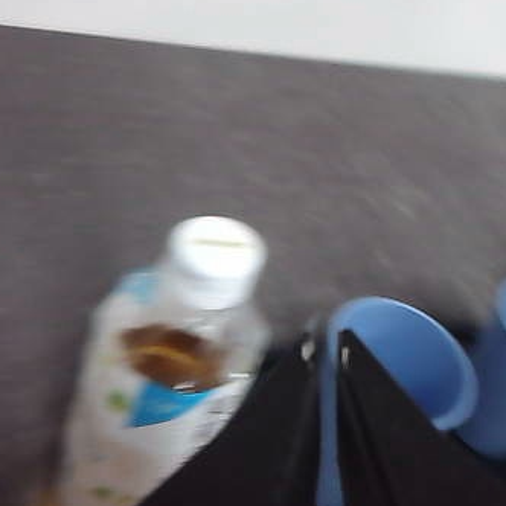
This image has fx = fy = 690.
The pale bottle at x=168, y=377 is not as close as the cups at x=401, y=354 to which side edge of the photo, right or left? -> Right.
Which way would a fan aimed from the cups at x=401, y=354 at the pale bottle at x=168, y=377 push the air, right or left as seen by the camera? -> Left.
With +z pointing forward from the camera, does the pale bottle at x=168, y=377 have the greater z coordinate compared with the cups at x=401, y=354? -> No.
